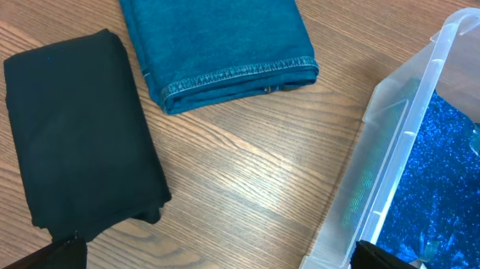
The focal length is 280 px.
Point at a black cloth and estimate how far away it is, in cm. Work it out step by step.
Location: (93, 173)
Endpoints: (55, 43), (106, 227)
Span in pixels = sqrt((106 - 55)^2 + (227 - 43)^2) = 191 px
Physical span ≈ 22.5 cm
Depth = focal length * physical span / span in pixels = 280 * 22.5 / 191 = 33.0 cm
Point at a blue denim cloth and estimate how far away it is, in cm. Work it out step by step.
Location: (225, 51)
Endpoints: (137, 59), (302, 24)
Span in pixels = sqrt((302 - 137)^2 + (59 - 24)^2) = 169 px
Physical span ≈ 21.5 cm
Depth = focal length * physical span / span in pixels = 280 * 21.5 / 169 = 35.6 cm
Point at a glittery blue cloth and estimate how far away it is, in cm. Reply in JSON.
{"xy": [434, 232], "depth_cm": 36.1}
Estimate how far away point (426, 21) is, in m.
0.423
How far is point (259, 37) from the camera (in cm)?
33.3
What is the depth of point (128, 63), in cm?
35.7
